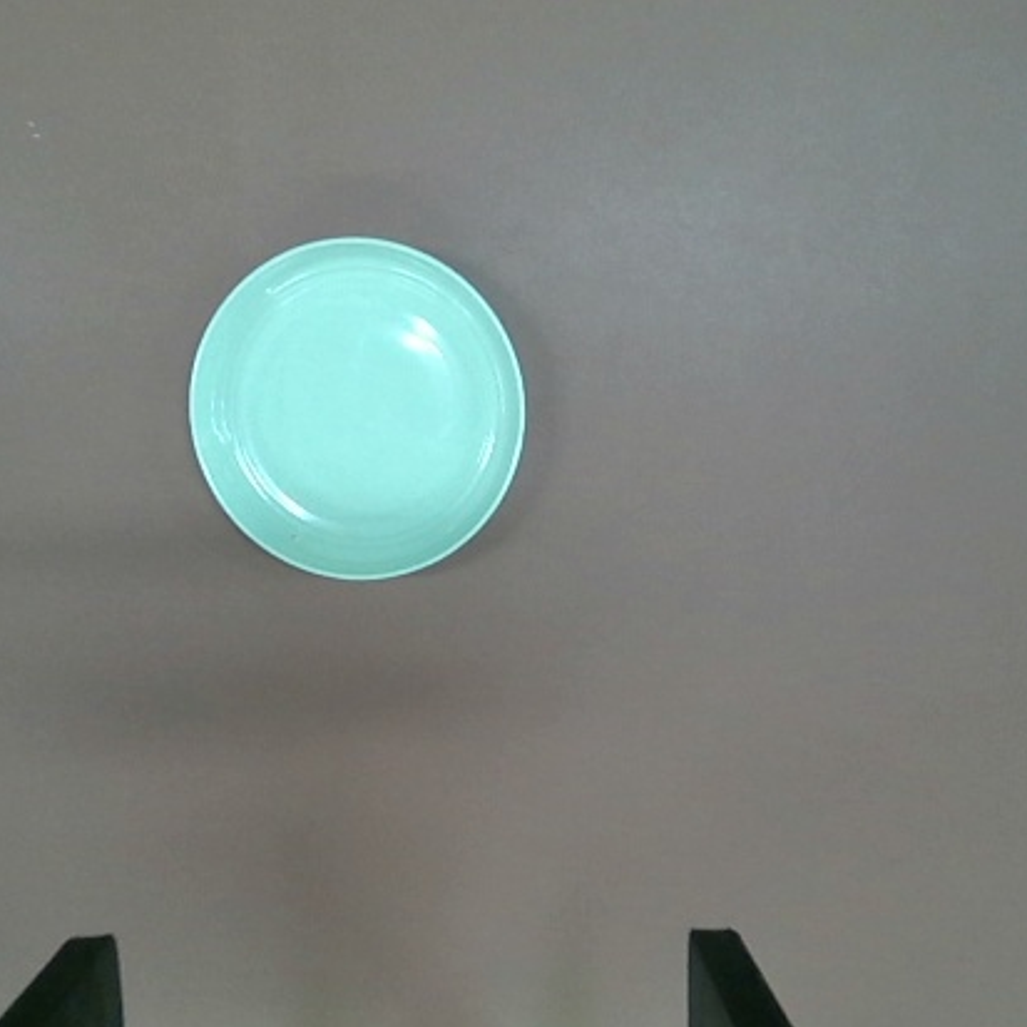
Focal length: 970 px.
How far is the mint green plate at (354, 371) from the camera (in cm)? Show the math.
Physical size ≈ 19.7 cm
Edges: (358, 239), (358, 578)
Size in pixels = 578 − 239 = 339 px
Distance from the camera = focal length × physical size ÷ size in pixels = 970 × 19.7 ÷ 339 = 56.4 cm
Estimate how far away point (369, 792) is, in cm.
64.7
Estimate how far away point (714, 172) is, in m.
0.547
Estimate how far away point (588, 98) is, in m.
0.541
